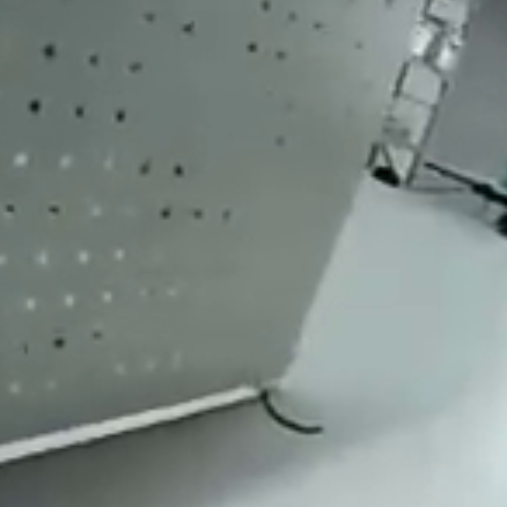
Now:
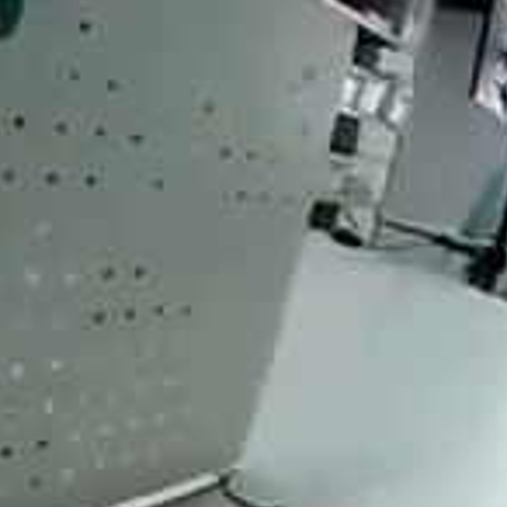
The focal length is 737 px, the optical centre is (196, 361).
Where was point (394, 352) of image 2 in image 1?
[430, 290]
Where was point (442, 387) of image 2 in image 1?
[477, 329]
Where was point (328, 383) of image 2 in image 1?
[366, 312]
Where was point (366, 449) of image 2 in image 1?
[402, 380]
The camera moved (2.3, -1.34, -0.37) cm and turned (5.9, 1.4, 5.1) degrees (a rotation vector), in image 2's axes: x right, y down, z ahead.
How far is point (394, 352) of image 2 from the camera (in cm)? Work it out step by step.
Same point in image 1: (430, 290)
Lens distortion: too large to triangulate
Depth by eye ~ 109.2 cm
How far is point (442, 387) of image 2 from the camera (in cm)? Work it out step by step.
Same point in image 1: (477, 329)
Lens distortion: too large to triangulate
Depth by eye ~ 97.5 cm
